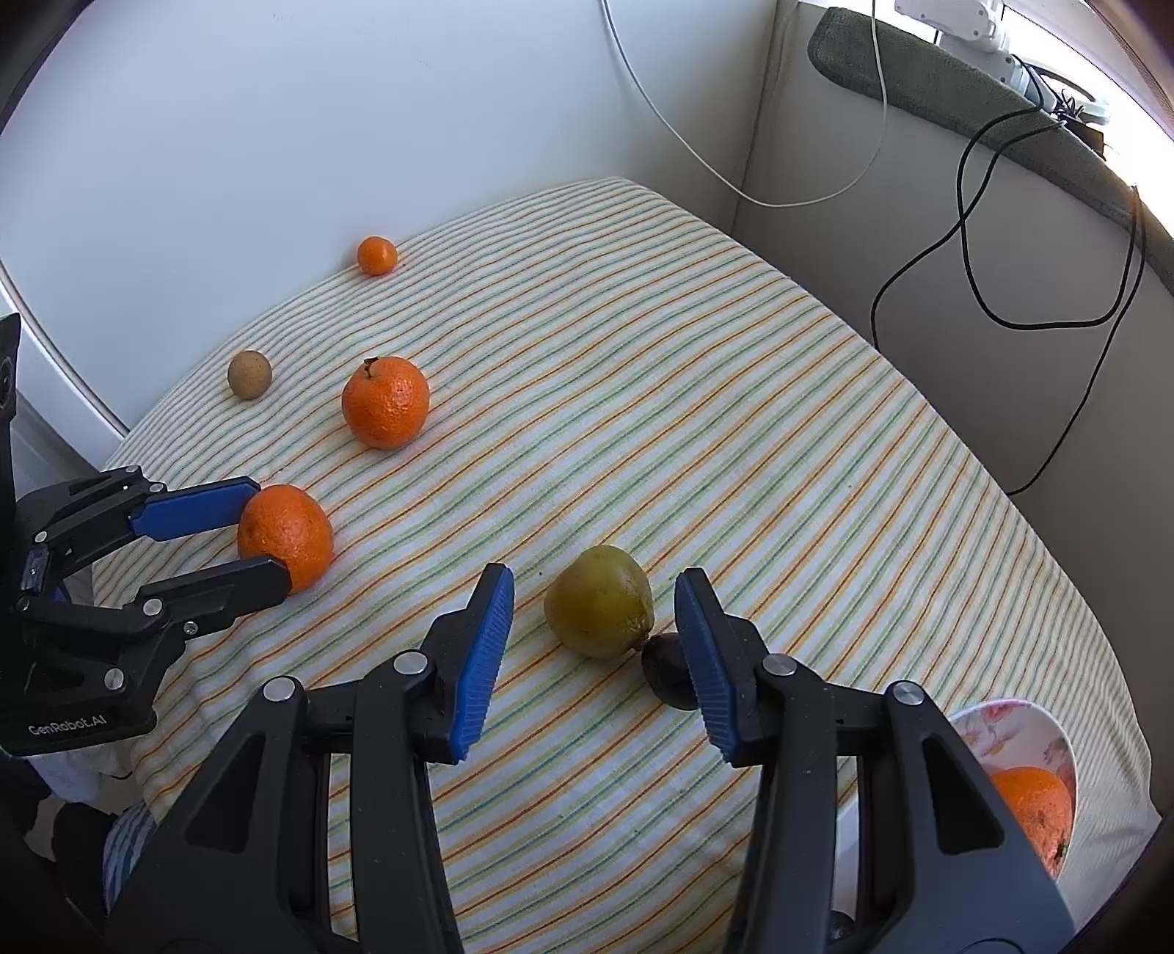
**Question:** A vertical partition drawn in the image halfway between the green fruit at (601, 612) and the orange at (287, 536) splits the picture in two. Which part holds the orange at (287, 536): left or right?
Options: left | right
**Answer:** left

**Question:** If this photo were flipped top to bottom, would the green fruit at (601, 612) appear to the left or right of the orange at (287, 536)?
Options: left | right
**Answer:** right

